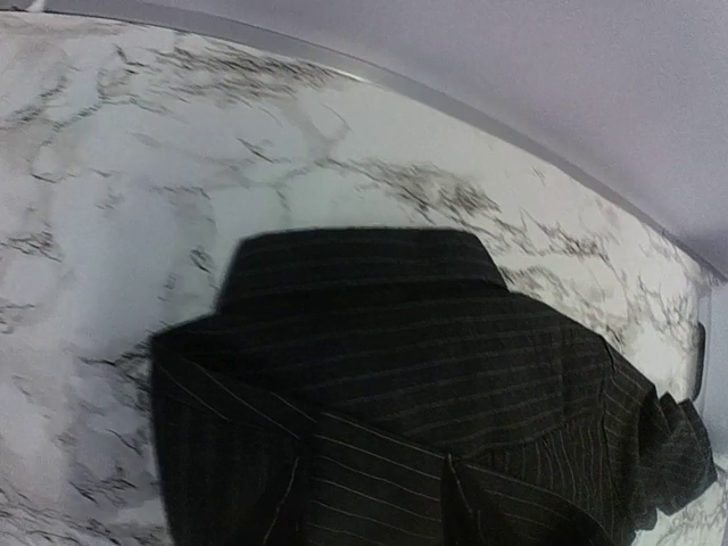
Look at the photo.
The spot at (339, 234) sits 0.198m from the camera.
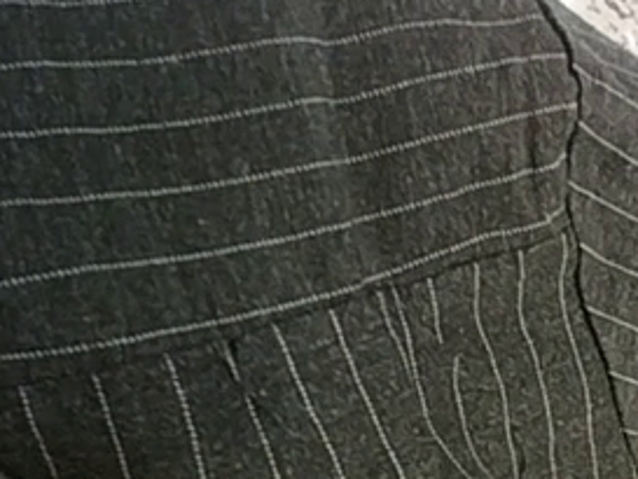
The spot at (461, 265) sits 0.159m from the camera.
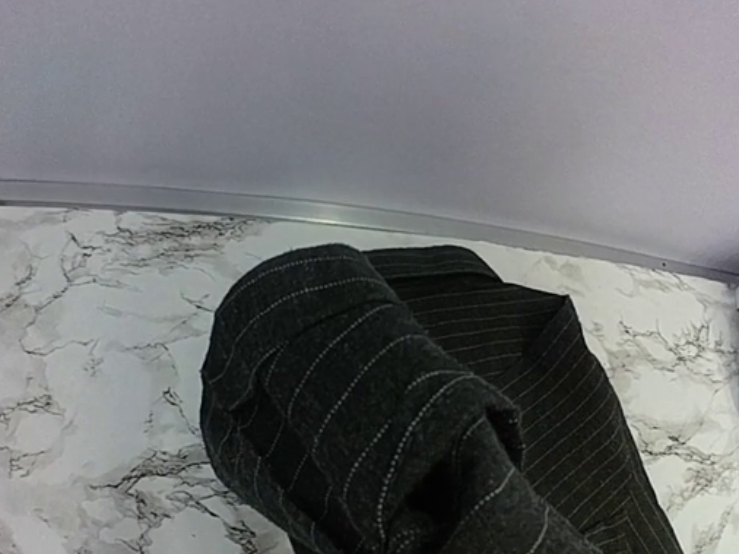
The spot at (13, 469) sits 0.247m from the camera.
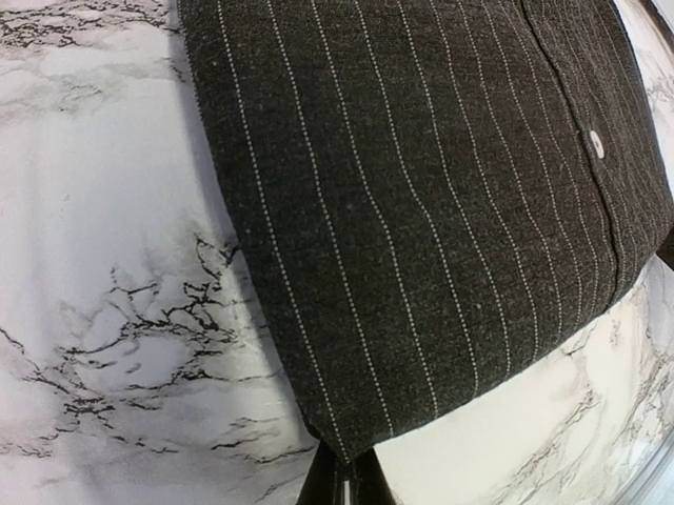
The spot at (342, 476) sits 0.074m from the camera.
